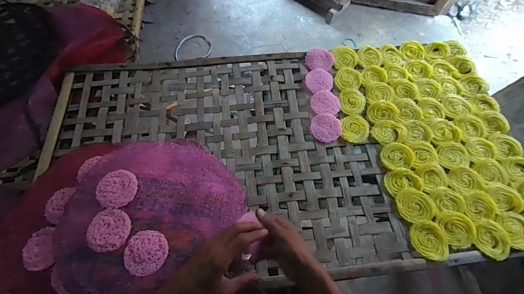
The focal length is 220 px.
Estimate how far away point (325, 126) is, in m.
0.573
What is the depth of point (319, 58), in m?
0.645
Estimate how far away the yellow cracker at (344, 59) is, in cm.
65.5
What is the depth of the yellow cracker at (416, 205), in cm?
50.0
